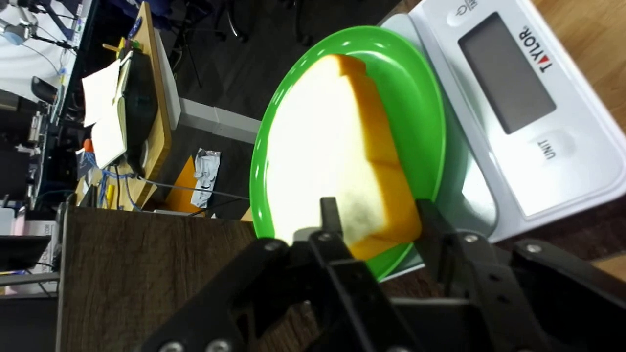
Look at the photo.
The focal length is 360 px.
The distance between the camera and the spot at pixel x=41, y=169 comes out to 170.9 in.
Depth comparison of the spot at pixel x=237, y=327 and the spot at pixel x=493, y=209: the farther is the spot at pixel x=493, y=209.
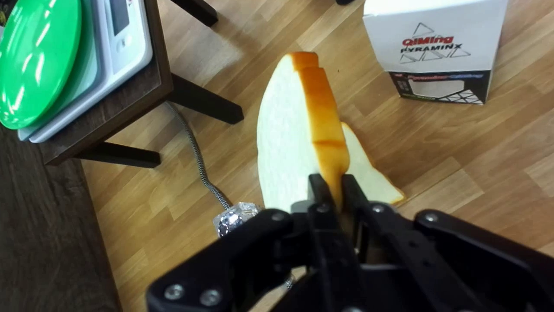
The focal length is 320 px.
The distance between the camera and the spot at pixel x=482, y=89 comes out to 9.9 in.
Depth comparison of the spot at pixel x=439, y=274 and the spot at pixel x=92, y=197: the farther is the spot at pixel x=92, y=197.
